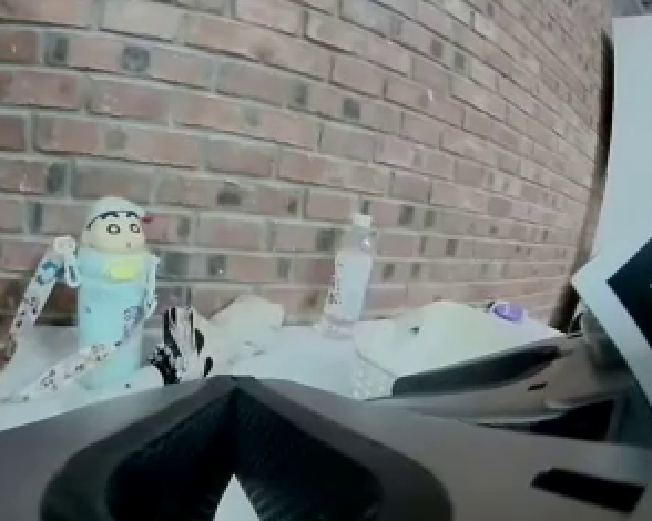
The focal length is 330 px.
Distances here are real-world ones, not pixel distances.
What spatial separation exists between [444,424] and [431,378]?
105 mm

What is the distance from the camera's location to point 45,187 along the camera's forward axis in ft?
1.090

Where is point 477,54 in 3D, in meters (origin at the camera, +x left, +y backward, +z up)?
(-0.378, -0.701, 0.457)

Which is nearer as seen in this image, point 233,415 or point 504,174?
point 233,415

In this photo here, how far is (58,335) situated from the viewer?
14.67 inches

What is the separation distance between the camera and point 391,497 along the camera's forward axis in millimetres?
55

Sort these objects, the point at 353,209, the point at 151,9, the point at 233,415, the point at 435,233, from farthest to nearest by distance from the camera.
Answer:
the point at 435,233, the point at 353,209, the point at 151,9, the point at 233,415

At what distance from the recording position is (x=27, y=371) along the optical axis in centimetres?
28.9

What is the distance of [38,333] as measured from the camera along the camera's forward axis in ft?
1.170

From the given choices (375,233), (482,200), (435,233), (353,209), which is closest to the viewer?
(353,209)

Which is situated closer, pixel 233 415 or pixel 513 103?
pixel 233 415

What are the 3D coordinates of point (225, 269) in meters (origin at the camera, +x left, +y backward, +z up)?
(0.159, -0.519, -0.017)

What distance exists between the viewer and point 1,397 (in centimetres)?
23.7

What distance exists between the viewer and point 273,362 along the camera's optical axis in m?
0.492

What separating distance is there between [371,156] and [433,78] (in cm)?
23.0

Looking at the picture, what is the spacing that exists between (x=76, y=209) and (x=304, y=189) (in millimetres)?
359

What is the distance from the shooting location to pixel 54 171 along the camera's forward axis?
1.092ft

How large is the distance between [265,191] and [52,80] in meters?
0.353

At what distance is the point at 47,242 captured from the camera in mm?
355

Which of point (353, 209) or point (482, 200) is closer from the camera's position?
point (353, 209)

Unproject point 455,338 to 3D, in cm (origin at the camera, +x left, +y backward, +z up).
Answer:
(-18.0, -47.6, -10.7)

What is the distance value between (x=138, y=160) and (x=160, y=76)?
12.4 cm

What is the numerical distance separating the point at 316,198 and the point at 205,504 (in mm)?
517
